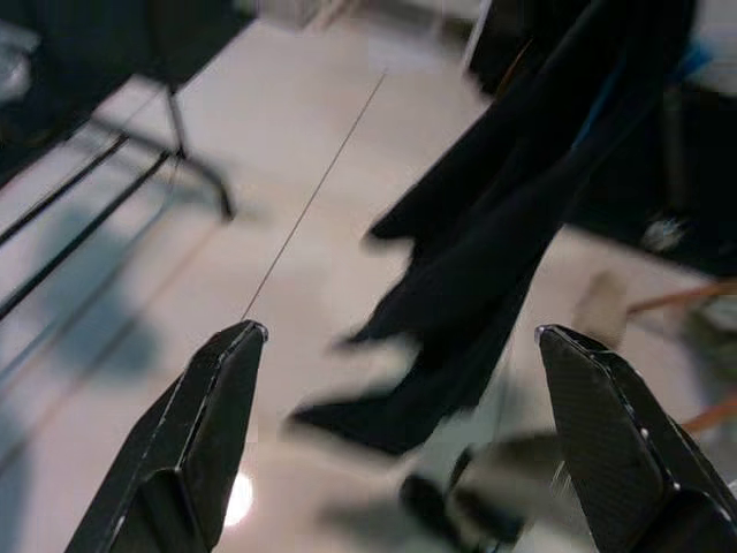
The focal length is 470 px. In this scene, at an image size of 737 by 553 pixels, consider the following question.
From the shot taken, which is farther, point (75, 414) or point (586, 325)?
point (586, 325)

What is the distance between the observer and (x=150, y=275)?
917mm

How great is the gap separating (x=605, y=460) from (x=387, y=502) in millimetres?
769

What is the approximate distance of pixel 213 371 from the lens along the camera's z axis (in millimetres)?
83

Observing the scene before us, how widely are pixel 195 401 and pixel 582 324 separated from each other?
1.05m

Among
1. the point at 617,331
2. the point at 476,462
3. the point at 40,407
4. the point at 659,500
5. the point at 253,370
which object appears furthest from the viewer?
the point at 617,331

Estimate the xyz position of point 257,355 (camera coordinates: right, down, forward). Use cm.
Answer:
(-2.5, 1.7, 10.4)

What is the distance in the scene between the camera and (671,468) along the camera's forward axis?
0.07 meters

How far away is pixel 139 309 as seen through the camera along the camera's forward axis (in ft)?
2.88

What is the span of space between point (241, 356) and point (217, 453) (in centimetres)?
2.0

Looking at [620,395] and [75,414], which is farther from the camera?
[75,414]

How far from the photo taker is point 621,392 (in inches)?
3.15

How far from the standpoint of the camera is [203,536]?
0.07 meters

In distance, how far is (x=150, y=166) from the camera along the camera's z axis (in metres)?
1.07

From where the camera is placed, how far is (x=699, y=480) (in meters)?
0.07

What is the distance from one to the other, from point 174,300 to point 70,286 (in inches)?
7.56

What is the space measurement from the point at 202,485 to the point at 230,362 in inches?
0.87

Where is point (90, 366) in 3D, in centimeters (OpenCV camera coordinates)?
(-49.4, 15.8, 81.8)

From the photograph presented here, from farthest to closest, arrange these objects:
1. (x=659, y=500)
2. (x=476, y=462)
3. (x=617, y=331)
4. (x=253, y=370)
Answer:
(x=617, y=331)
(x=476, y=462)
(x=253, y=370)
(x=659, y=500)

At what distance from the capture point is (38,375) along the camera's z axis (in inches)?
31.57

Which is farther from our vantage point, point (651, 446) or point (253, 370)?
point (253, 370)

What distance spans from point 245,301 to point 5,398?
42.0cm

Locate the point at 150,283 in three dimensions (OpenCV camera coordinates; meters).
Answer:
(-0.431, 0.015, 0.908)
